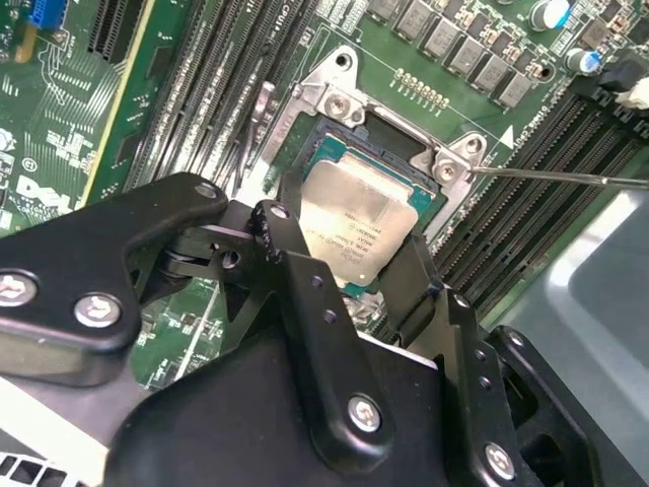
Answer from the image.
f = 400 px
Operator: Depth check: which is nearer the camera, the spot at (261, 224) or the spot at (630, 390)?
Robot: The spot at (261, 224)
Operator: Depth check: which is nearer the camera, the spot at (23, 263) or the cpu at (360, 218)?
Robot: The spot at (23, 263)
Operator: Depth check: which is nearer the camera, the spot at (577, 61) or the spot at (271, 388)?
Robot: The spot at (271, 388)
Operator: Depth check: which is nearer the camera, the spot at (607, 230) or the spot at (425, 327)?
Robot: The spot at (425, 327)
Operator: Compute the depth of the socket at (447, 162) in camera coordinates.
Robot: 5.7 inches
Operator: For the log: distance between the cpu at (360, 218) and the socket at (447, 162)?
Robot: 1.5 inches
